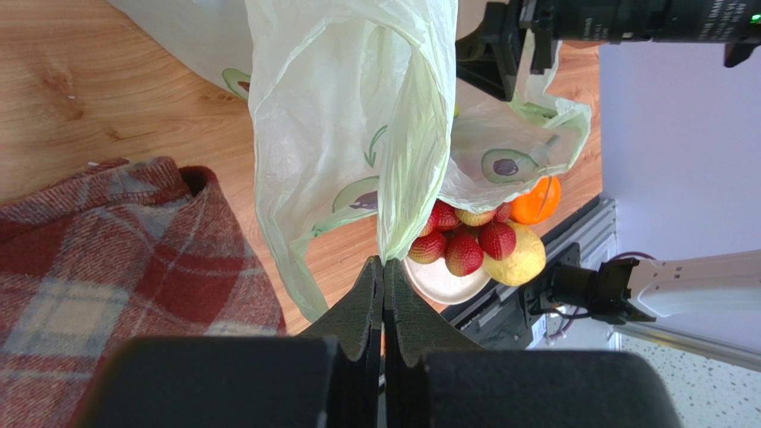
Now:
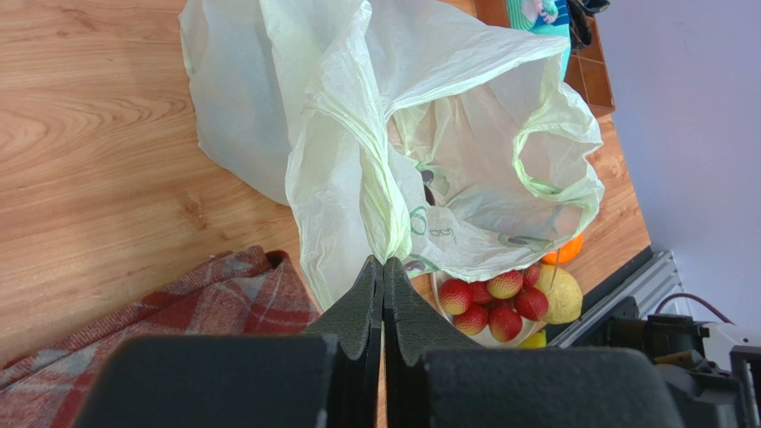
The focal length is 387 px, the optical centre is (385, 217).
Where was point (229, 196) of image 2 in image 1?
[123, 72]
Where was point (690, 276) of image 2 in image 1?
[627, 225]
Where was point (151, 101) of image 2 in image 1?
out of view
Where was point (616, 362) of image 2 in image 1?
on the gripper
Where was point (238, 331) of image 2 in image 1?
[136, 278]
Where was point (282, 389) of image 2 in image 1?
on the gripper
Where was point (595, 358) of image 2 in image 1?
on the gripper
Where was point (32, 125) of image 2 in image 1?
out of view
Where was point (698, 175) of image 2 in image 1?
[665, 128]
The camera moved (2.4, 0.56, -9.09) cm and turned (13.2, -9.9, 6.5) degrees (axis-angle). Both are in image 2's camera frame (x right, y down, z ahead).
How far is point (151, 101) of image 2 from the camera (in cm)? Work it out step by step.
Same point in image 1: out of view, so can't triangulate
Depth by eye ≈ 33.3 cm
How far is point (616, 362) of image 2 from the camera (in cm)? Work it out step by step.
Same point in image 1: it moves with the camera, so can't triangulate
Depth by eye ≈ 3.4 cm
